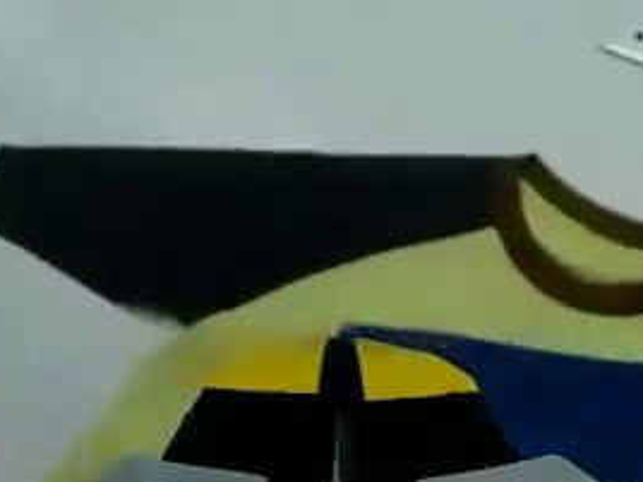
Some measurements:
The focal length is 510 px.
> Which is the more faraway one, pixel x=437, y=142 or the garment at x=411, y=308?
pixel x=437, y=142
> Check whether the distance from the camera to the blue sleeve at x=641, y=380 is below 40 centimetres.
yes
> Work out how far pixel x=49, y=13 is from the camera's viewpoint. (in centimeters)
54.4
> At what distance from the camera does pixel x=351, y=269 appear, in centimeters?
29.8
